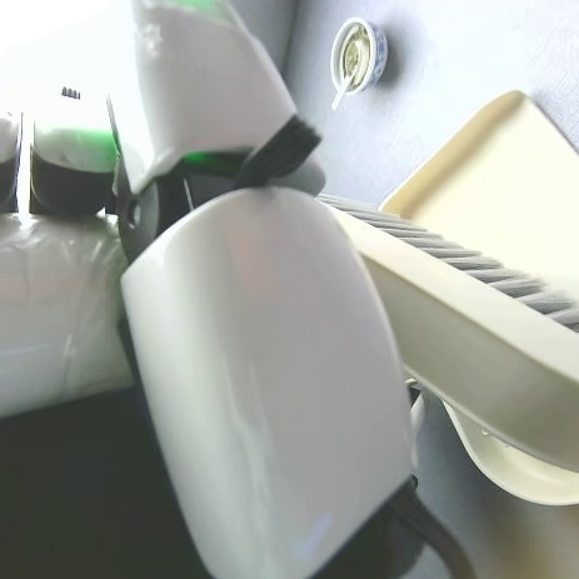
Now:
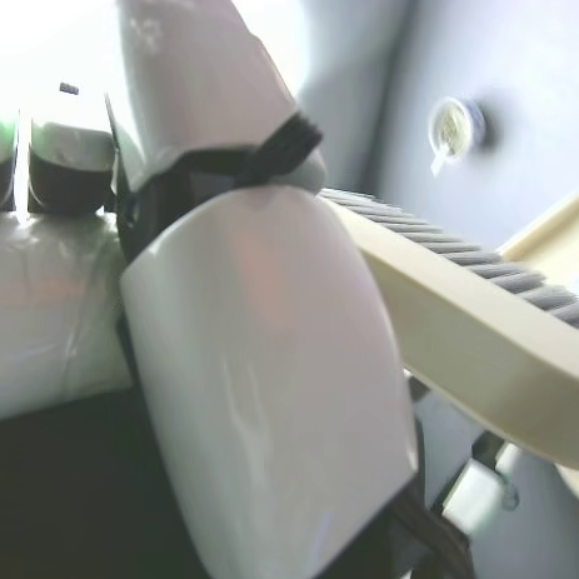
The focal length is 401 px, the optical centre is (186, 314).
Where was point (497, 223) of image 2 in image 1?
[396, 167]
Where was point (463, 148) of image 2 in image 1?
[365, 80]
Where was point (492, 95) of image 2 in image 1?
[395, 15]
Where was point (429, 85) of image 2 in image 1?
[333, 21]
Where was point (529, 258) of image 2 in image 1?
[430, 196]
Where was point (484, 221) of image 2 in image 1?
[384, 168]
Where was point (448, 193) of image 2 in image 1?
[348, 142]
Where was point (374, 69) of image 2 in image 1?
[279, 7]
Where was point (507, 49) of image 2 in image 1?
out of view
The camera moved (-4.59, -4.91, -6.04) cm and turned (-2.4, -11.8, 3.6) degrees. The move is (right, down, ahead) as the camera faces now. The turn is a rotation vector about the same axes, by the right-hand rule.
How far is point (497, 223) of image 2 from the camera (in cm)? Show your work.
Match in image 1: (396, 167)
Lens distortion: too large to triangulate
Depth ~ 27.6 cm
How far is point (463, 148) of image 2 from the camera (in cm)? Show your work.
Match in image 1: (365, 80)
Lens distortion: too large to triangulate
Depth ~ 26.8 cm
